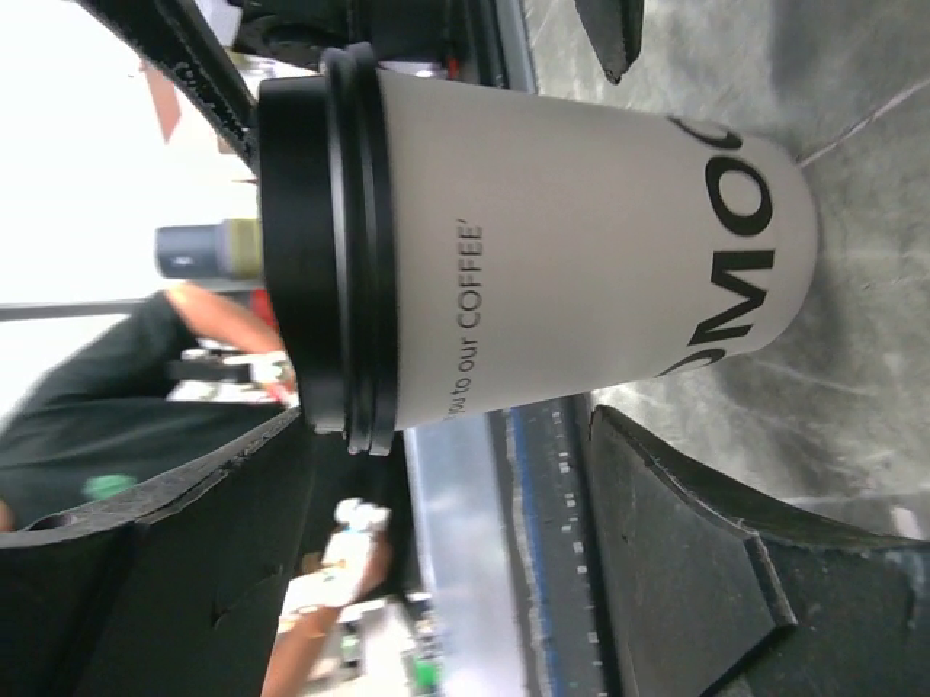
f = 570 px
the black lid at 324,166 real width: 0.023 m
